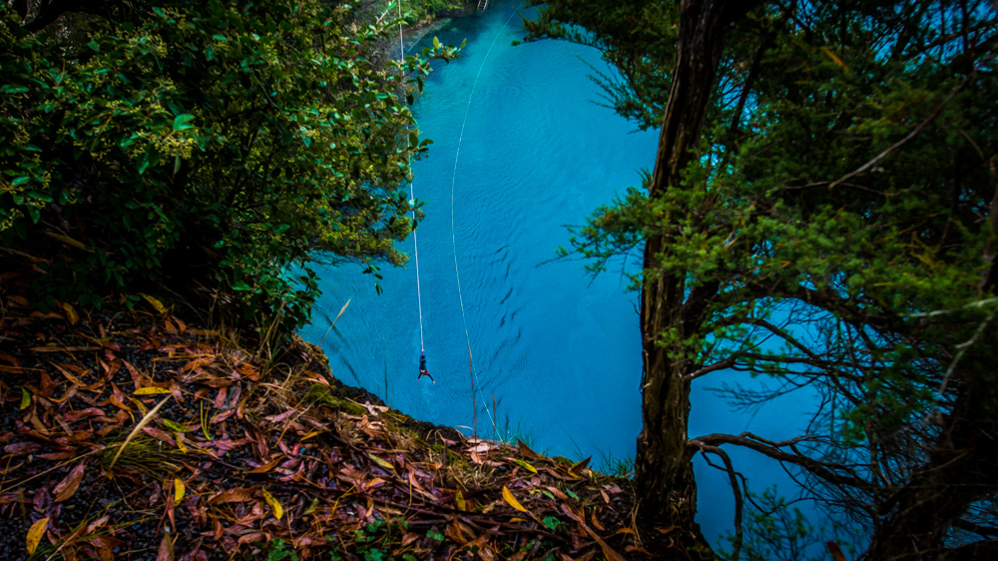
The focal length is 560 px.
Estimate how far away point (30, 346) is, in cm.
220.7
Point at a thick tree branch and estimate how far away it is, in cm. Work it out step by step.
Pixel: (793, 458)
Edges: (692, 438), (873, 486)
Size in the image = sqrt((873 - 692)^2 + (486 - 438)^2) = 187 px
Real size: about 79.8 cm
Distance = focal length * real size / size in the image = 560 * 79.8 / 187 = 239.0 cm
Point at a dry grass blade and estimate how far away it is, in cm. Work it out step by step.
Pixel: (138, 428)
Edges: (108, 468), (168, 395)
Size in the image = sqrt((168 - 108)^2 + (468 - 395)^2) = 94 px
Real size: about 32.1 cm
Distance = focal length * real size / size in the image = 560 * 32.1 / 94 = 191.2 cm
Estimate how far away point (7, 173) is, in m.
1.755
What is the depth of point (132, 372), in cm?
232.4
